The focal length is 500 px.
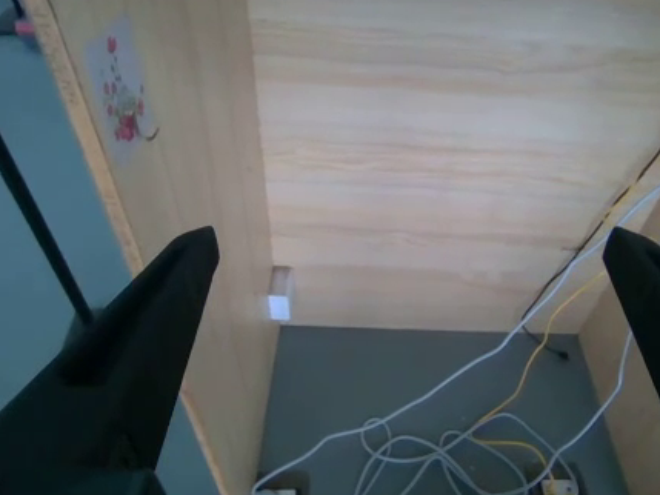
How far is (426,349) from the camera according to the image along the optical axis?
3.865 ft

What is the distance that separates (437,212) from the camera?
3.191 ft

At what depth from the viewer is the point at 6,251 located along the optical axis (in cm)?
136.3

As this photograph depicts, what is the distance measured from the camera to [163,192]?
0.44 metres

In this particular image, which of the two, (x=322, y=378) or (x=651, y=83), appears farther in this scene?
(x=322, y=378)

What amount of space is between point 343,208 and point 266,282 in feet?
0.67

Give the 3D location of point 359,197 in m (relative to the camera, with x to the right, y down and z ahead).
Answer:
(0.055, -0.088, 0.954)

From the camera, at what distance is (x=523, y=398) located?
3.617 feet

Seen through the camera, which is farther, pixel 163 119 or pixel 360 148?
pixel 360 148

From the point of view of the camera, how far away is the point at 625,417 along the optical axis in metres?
1.01

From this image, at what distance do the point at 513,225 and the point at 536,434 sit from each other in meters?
0.45

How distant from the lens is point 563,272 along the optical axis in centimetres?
107.1

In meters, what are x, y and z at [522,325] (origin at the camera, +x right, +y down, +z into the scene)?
(0.452, 0.185, 1.191)

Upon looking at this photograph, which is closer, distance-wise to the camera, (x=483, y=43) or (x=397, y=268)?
(x=483, y=43)

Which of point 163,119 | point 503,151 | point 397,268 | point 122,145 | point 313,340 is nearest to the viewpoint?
point 122,145

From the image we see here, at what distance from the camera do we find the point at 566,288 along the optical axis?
110.2cm

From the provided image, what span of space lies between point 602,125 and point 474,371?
58.4 cm

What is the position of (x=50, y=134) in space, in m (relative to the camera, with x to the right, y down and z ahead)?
(-0.884, -0.357, 1.779)

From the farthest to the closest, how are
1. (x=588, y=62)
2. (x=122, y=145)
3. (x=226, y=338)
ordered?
(x=588, y=62), (x=226, y=338), (x=122, y=145)

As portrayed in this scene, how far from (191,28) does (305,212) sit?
51.2 centimetres

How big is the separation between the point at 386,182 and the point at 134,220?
1.990 ft

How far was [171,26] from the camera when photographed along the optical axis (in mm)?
441

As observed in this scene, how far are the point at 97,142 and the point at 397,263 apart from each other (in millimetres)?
800
